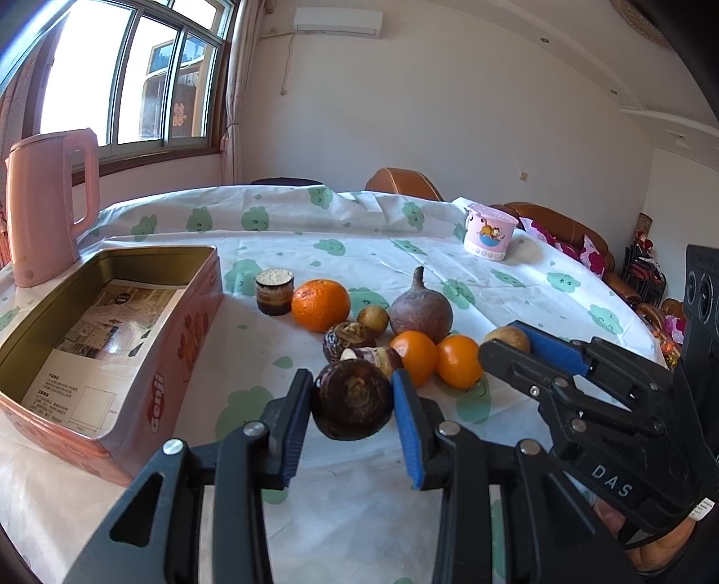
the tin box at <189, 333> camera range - 6.2 inches
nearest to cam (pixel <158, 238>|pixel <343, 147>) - pixel <158, 238>
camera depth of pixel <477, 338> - 9.3 inches
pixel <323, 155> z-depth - 87.8 inches
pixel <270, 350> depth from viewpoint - 7.5 inches
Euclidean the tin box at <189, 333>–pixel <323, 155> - 98.8 inches
